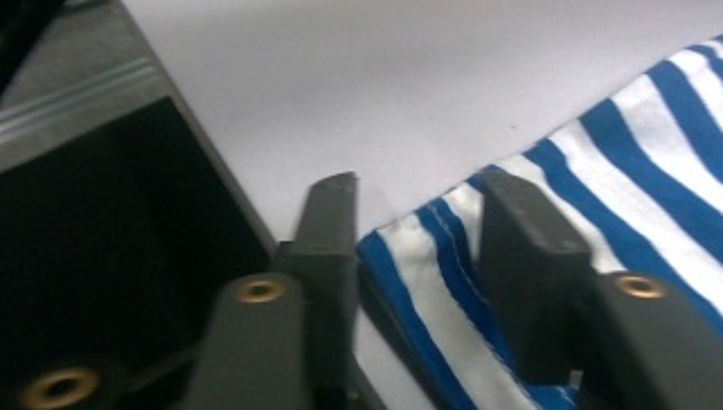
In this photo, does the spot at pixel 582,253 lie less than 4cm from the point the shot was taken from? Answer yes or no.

no

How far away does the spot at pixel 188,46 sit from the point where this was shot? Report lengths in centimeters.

Depth: 15.5cm.

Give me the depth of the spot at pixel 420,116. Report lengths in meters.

It's about 0.131m away.

